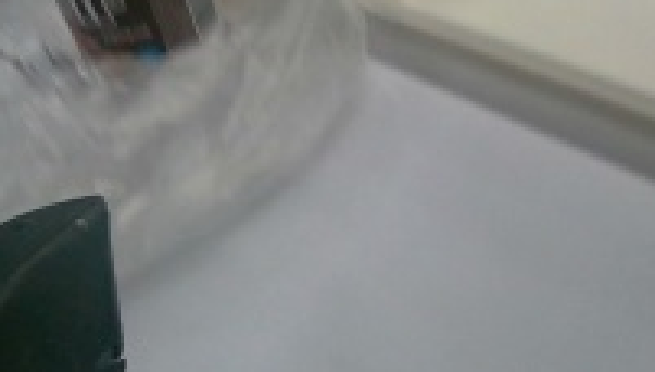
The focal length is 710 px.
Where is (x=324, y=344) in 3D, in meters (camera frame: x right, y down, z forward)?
(0.000, 0.046, 0.206)

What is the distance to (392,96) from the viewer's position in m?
0.281

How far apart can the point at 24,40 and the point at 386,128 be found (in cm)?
18.9

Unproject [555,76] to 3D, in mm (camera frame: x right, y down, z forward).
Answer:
(78, -37, 236)

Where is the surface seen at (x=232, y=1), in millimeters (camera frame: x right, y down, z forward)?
(-42, -84, 327)

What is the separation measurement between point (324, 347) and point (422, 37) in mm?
133

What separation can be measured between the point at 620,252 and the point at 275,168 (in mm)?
113

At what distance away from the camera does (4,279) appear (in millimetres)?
71

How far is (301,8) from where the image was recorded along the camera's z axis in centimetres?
24.0

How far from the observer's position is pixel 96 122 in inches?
10.14

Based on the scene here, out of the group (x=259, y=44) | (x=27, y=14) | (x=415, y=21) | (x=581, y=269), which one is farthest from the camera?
(x=27, y=14)

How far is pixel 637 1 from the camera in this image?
30.2cm

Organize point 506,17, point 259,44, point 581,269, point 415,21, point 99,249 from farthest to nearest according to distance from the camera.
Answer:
point 506,17, point 415,21, point 259,44, point 581,269, point 99,249

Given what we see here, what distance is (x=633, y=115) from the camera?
23.0 cm

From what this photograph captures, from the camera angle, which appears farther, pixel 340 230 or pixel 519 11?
pixel 519 11

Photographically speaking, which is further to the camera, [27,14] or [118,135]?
[27,14]

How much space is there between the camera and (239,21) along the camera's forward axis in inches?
12.64

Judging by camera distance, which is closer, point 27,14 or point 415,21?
point 415,21

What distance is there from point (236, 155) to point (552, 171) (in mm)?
106

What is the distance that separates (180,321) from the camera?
22.1 centimetres

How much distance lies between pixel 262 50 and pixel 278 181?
0.164 feet

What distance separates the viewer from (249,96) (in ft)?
0.726
